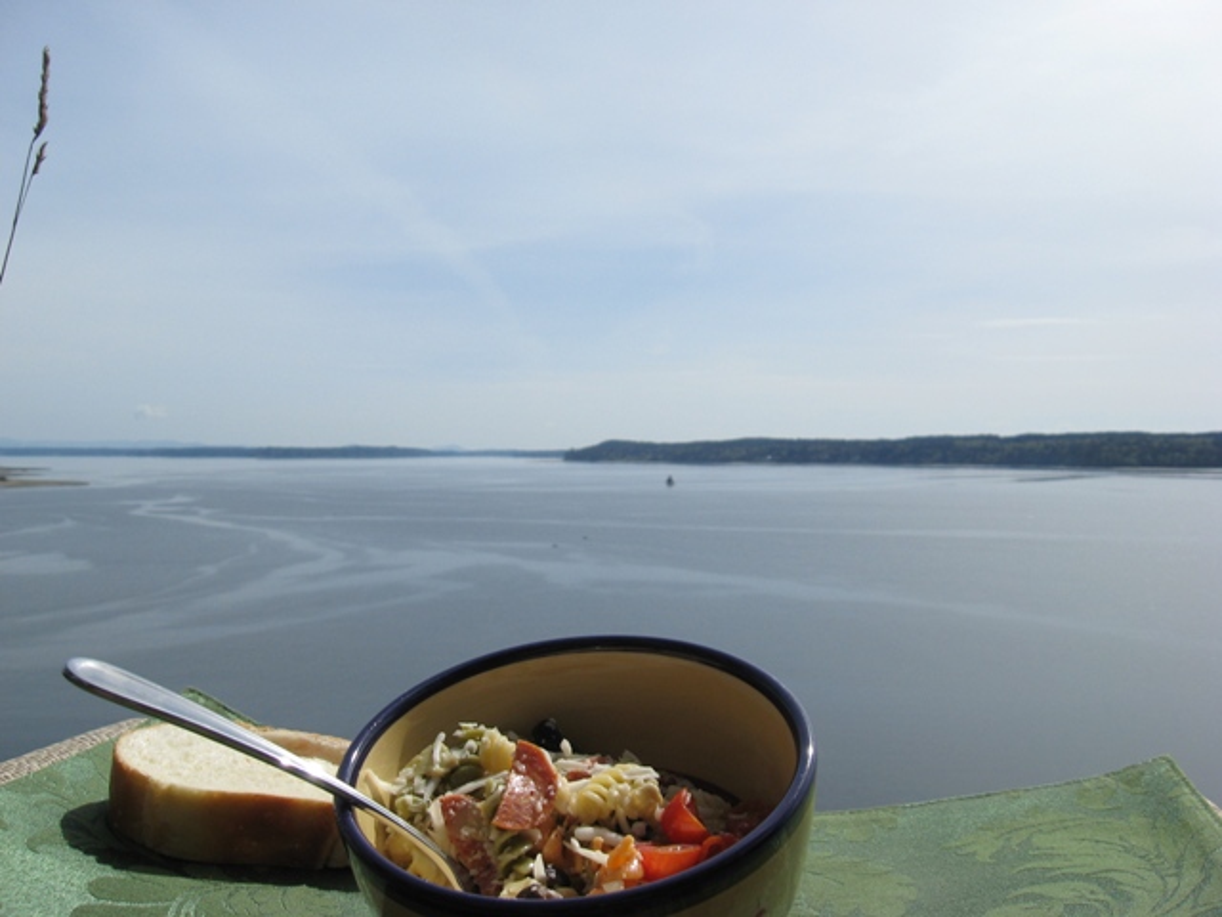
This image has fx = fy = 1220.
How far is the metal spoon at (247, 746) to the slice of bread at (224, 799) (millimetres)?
164 mm
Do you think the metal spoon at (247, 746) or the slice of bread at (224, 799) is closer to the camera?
the metal spoon
